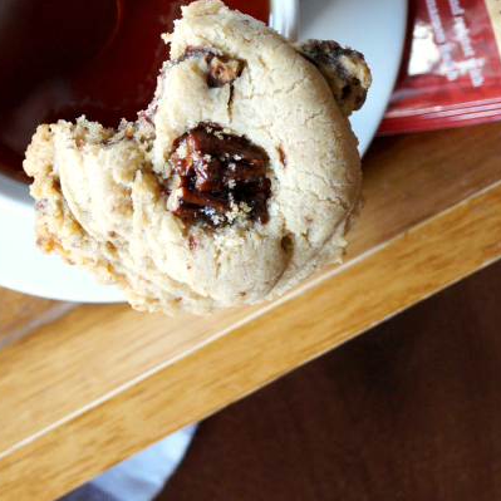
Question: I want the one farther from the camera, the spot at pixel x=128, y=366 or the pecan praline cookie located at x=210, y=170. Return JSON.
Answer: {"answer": "spot at pixel x=128, y=366"}

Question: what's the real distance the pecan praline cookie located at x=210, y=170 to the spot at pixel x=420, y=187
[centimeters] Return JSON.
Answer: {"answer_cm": 9.7}

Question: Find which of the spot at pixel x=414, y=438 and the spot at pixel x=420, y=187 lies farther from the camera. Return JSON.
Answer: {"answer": "spot at pixel x=414, y=438"}

